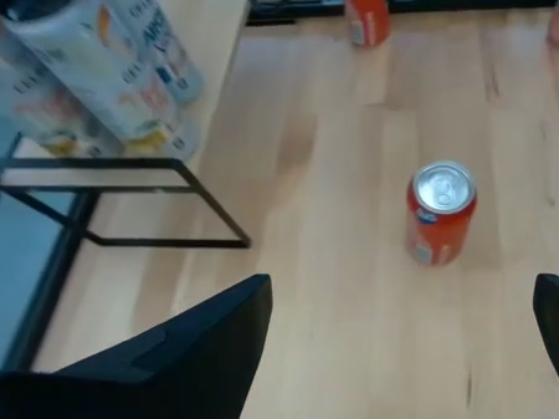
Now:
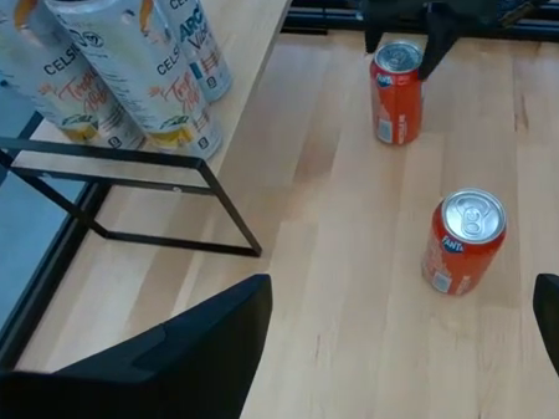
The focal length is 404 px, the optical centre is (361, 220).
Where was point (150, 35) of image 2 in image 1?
[111, 46]
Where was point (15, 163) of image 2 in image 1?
[2, 182]
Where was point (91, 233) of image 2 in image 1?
[85, 241]
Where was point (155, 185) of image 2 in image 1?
[139, 189]
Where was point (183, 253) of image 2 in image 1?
[175, 251]
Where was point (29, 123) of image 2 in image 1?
[12, 143]
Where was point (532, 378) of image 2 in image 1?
[517, 335]
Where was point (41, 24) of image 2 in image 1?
[6, 46]
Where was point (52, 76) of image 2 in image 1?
[24, 95]
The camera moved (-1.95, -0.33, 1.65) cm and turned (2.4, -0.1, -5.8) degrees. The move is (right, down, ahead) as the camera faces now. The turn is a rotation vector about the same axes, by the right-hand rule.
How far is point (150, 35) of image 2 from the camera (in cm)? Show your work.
Same point in image 1: (111, 46)
Lens distortion: small
With the camera's turn undone = (111, 46) rotated by (-2.4, 0.1, 5.8) degrees = (134, 42)
Parallax in x = 134 - 150 = -16 px
Pixels from centre = 134 - 361 = -227 px
Depth = (focal length × move right - pixels from centre × move ahead) / parallax = (404 × (-1.95) - (-227) × 1.65) / (-16) = (-787.8 - (-374.55)) / (-16) = -413.25 / (-16) = 25.8 cm
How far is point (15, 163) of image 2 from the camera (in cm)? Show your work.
Same point in image 1: (2, 182)
Lens distortion: small
With the camera's turn undone = (2, 182) rotated by (-2.4, 0.1, 5.8) degrees = (10, 163)
Parallax in x = 10 - 15 = -5 px, too small to triangulate
Depth by eye ≈ 35.9 cm
